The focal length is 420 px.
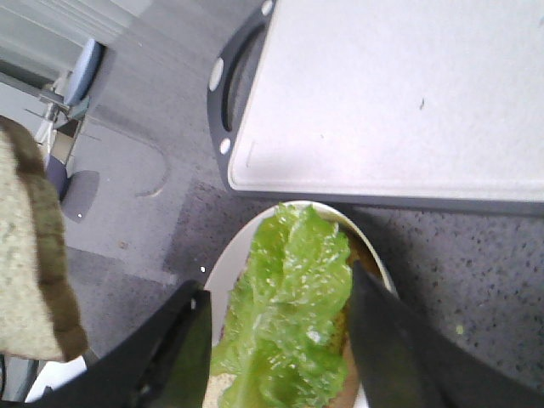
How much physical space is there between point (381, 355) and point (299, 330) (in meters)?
0.12

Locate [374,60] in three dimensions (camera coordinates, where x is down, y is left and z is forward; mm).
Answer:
(-91, -72, 288)

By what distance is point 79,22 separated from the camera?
1078 mm

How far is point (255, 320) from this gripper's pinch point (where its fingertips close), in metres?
0.12

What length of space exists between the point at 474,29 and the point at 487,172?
0.287 feet

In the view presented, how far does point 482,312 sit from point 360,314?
0.11 metres

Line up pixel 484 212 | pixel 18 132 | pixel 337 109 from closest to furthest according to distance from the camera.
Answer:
pixel 484 212
pixel 18 132
pixel 337 109

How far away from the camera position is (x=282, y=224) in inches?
10.10

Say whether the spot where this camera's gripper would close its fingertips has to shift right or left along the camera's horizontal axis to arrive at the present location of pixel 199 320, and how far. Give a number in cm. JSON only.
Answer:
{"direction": "left", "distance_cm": 1.9}

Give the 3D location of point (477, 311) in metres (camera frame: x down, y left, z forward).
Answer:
(0.052, -0.092, 0.186)

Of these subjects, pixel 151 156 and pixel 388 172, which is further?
pixel 151 156

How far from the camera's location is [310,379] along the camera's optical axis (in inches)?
7.89

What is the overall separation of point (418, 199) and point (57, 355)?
207 millimetres

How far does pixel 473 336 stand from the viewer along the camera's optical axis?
18.4 cm

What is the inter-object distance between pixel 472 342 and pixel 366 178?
10.7cm

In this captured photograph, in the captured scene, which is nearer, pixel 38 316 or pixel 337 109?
pixel 38 316

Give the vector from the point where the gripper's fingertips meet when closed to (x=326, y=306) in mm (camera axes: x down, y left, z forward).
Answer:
(20, -24, 79)

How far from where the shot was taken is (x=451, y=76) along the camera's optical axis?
0.23 m

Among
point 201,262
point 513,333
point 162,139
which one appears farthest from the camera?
point 162,139

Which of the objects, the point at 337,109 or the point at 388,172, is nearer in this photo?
the point at 388,172

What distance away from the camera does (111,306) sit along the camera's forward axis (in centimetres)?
51.6

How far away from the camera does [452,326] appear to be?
19.2cm

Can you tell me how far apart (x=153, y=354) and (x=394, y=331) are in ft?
0.15

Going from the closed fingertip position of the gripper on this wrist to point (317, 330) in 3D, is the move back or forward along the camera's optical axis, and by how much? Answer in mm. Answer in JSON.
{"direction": "forward", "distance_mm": 80}

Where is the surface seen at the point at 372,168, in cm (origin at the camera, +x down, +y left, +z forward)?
(-1.5, -6.3, 25.5)

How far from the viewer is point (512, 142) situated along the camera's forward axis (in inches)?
7.60

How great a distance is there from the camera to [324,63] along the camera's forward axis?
333 millimetres
